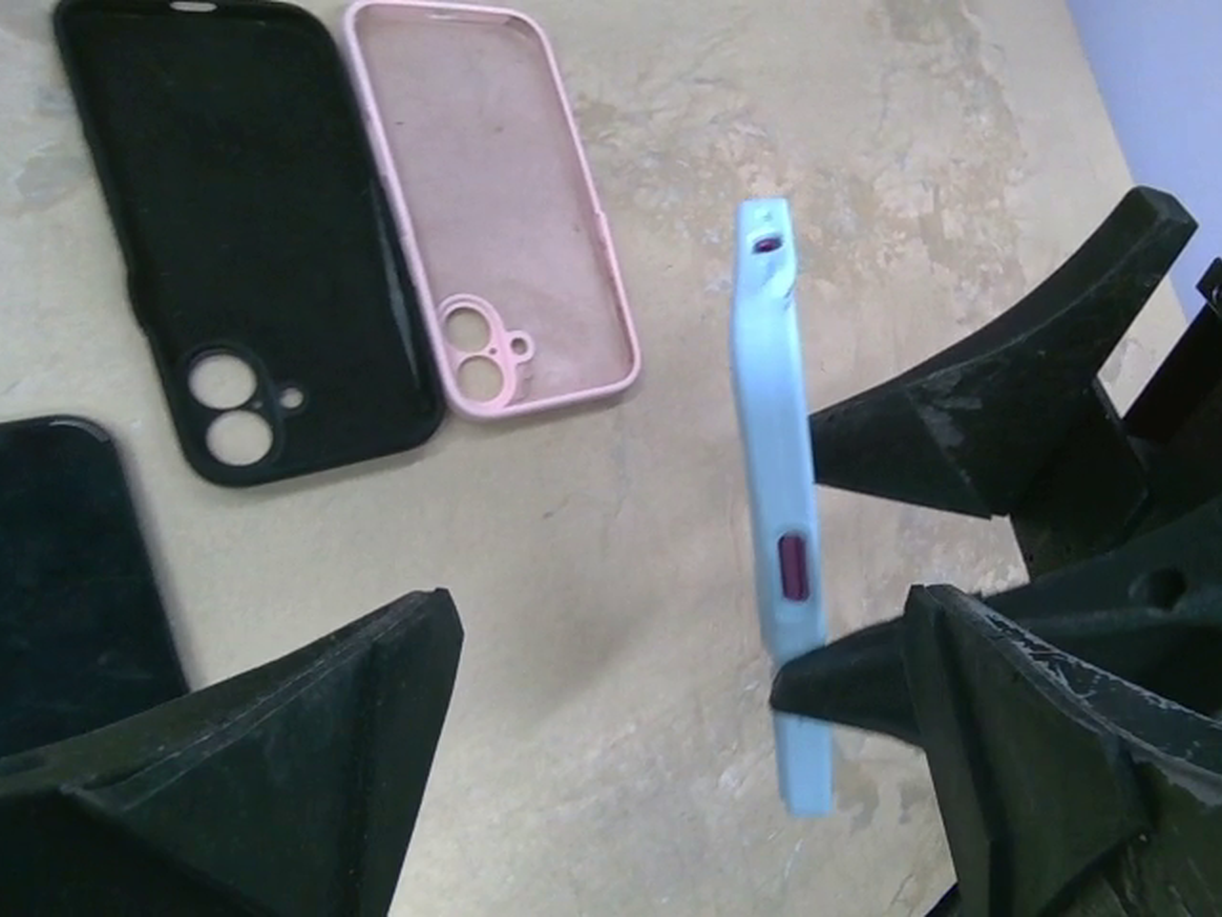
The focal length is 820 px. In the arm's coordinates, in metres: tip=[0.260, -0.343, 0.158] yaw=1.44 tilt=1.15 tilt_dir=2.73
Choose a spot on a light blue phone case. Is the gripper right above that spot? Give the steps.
Light blue phone case: pixel (774, 516)
Spot straight below the gripper: (464, 630)
Error right in the picture ≈ 0.015 m
Error up in the picture ≈ 0.016 m
Picture right, in the arm's axes = (cos(yaw), sin(yaw)) = (cos(1.44), sin(1.44)) = (0.130, 0.991)
Picture up, in the arm's axes = (-sin(yaw), cos(yaw)) = (-0.991, 0.130)
Move = error right × picture right + error up × picture up = 0.015 × (0.130, 0.991) + 0.016 × (-0.991, 0.130) = (-0.014, 0.017) m
Goal = tip + move = (0.260, -0.343) + (-0.014, 0.017) = (0.246, -0.326) m
Length of the move = √((-0.014)² + 0.017²) = 0.022 m
Lined up (within 0.02 m)? 0.022 ≥ 0.02, so no
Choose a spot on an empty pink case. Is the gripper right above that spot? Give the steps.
Empty pink case: pixel (497, 191)
Spot straight below the gripper: (464, 630)
Error right in the picture ≈ -0.002 m
Error up in the picture ≈ 0.157 m
Picture right, in the arm's axes = (cos(yaw), sin(yaw)) = (cos(1.44), sin(1.44)) = (0.130, 0.991)
Picture up, in the arm's axes = (-sin(yaw), cos(yaw)) = (-0.991, 0.130)
Move = error right × picture right + error up × picture up = -0.002 × (0.130, 0.991) + 0.157 × (-0.991, 0.130) = (-0.156, 0.018) m
Goal = tip + move = (0.260, -0.343) + (-0.156, 0.018) = (0.104, -0.325) m
Length of the move = √((-0.156)² + 0.018²) = 0.157 m
Lined up (within 0.02 m)? 0.157 ≥ 0.02, so no
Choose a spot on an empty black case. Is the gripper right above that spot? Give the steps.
Empty black case: pixel (249, 230)
Spot straight below the gripper: (464, 630)
Error right in the picture ≈ -0.078 m
Error up in the picture ≈ 0.119 m
Picture right, in the arm's axes = (cos(yaw), sin(yaw)) = (cos(1.44), sin(1.44)) = (0.130, 0.991)
Picture up, in the arm's axes = (-sin(yaw), cos(yaw)) = (-0.991, 0.130)
Move = error right × picture right + error up × picture up = -0.078 × (0.130, 0.991) + 0.119 × (-0.991, 0.130) = (-0.128, -0.062) m
Goal = tip + move = (0.260, -0.343) + (-0.128, -0.062) = (0.132, -0.405) m
Length of the move = √((-0.128)² + (-0.062)²) = 0.142 m
Lined up (within 0.02 m)? 0.142 ≥ 0.02, so no
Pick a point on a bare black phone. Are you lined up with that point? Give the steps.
Bare black phone: pixel (20, 574)
Spot straight below the gripper: (464, 630)
Error right in the picture ≈ -0.115 m
Error up in the picture ≈ 0.011 m
Picture right, in the arm's axes = (cos(yaw), sin(yaw)) = (cos(1.44), sin(1.44)) = (0.130, 0.991)
Picture up, in the arm's axes = (-sin(yaw), cos(yaw)) = (-0.991, 0.130)
Move = error right × picture right + error up × picture up = -0.115 × (0.130, 0.991) + 0.011 × (-0.991, 0.130) = (-0.026, -0.113) m
Goal = tip + move = (0.260, -0.343) + (-0.026, -0.113) = (0.234, -0.456) m
Length of the move = √((-0.026)² + (-0.113)²) = 0.116 m
Lined up (within 0.02 m)? 0.116 ≥ 0.02, so no
